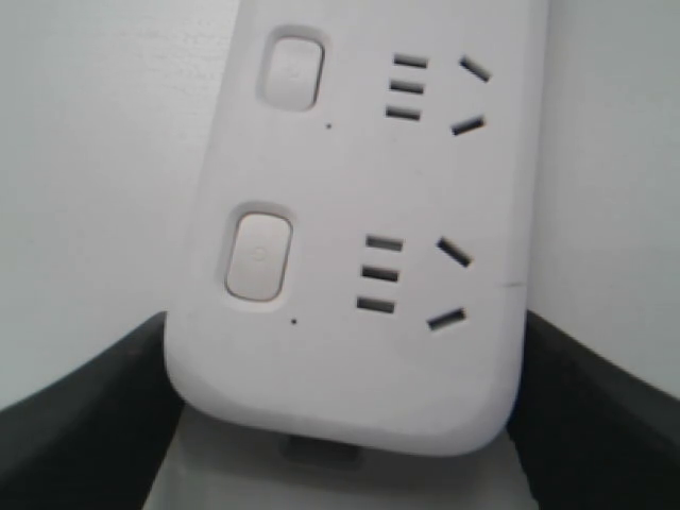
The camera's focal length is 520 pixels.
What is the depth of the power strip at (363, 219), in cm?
10.1
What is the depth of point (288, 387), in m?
0.092
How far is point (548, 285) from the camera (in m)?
0.134
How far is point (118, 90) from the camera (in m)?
0.141
